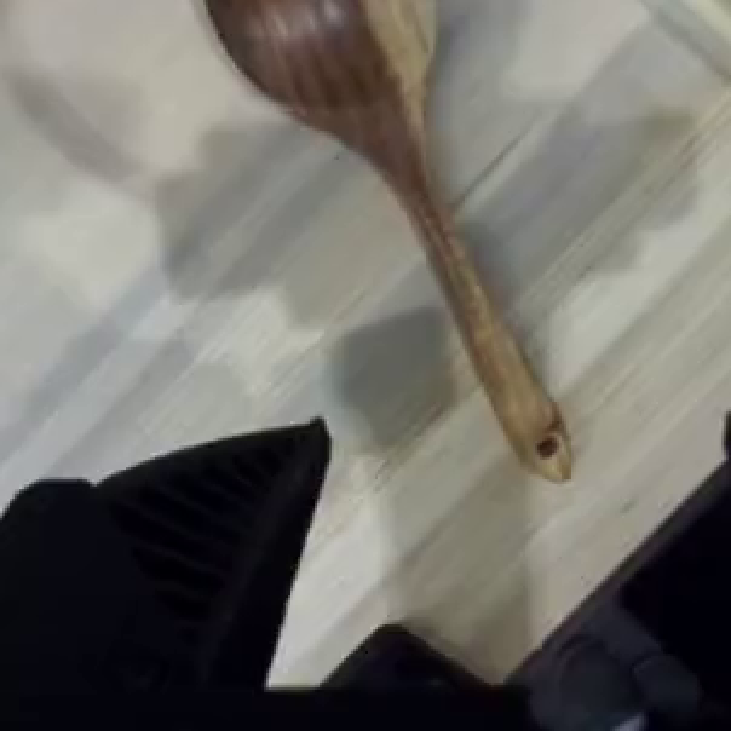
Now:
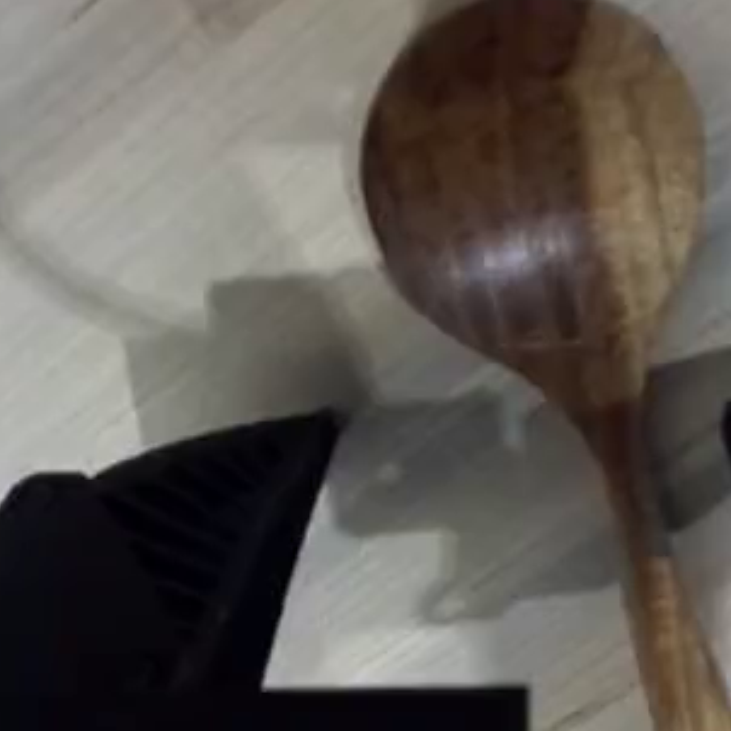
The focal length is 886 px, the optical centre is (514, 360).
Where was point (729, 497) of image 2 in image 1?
[508, 229]
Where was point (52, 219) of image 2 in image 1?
out of view
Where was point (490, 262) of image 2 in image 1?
[297, 54]
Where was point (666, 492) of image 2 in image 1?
[462, 230]
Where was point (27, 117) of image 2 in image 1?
out of view
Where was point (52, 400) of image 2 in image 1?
[5, 205]
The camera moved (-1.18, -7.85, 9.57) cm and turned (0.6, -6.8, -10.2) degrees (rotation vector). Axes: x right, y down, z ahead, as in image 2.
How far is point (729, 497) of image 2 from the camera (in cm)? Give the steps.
Match in image 1: (508, 229)
Lens distortion: small
Corrected for the turn = (508, 229) rotated by (-0.6, 6.8, 10.2) degrees = (636, 248)
Shift in y = 248 - 497 = -249 px
Pixels from centre = 248 - 360 = -112 px
Depth = (focal length · move down - pixels from centre · move ahead) / shift = (886 · (-7.85) - (-112) · 9.57) / (-249) = (-6955.1 - (-1071.84)) / (-249) = -5883.26 / (-249) = 23.6 cm
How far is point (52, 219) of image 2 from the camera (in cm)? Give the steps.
Match in image 1: out of view, so can't triangulate
Estimated depth ≈ 18.1 cm
